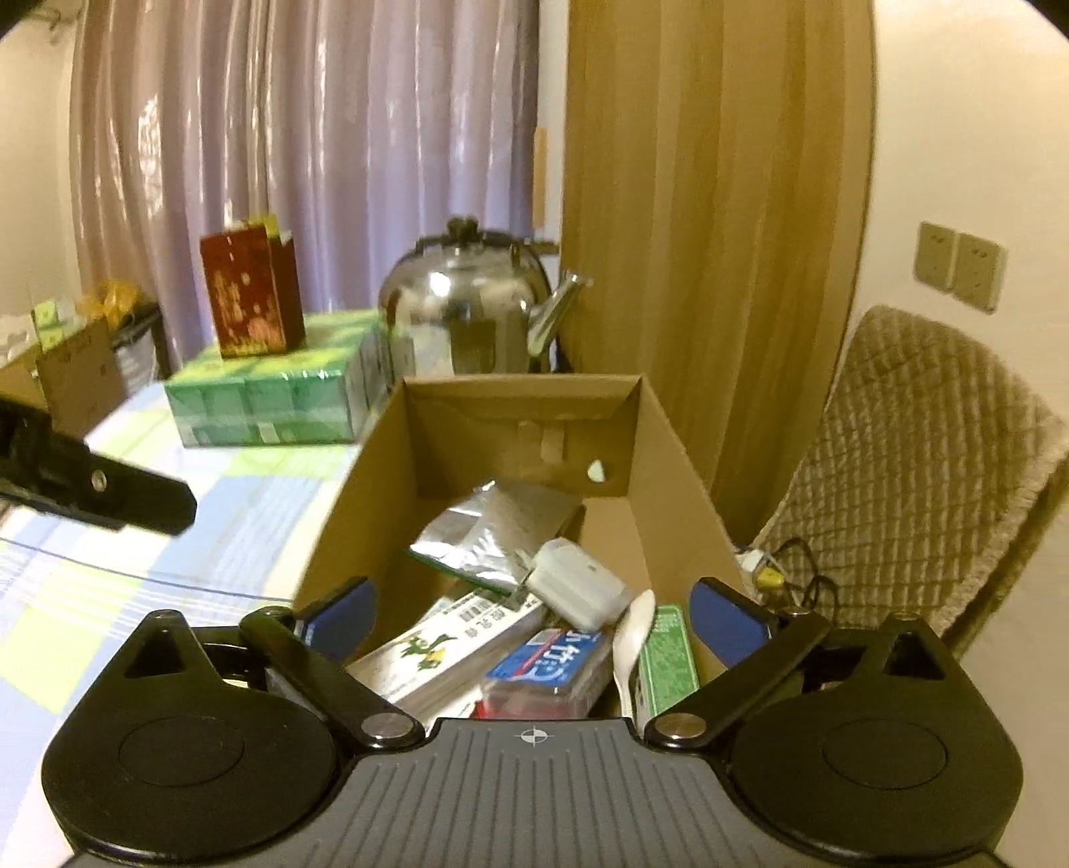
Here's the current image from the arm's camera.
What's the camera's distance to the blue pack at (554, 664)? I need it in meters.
Somewhere near 0.254 m.
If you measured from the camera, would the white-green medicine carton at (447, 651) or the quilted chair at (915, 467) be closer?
That would be the white-green medicine carton.
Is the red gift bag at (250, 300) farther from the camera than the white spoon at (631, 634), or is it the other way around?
The red gift bag is farther.
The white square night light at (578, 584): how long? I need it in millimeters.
My estimate is 68 mm.
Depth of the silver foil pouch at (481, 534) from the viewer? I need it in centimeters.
Roughly 33.1 cm from the viewpoint.
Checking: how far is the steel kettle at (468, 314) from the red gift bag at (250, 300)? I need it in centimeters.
My estimate is 26.6 cm.
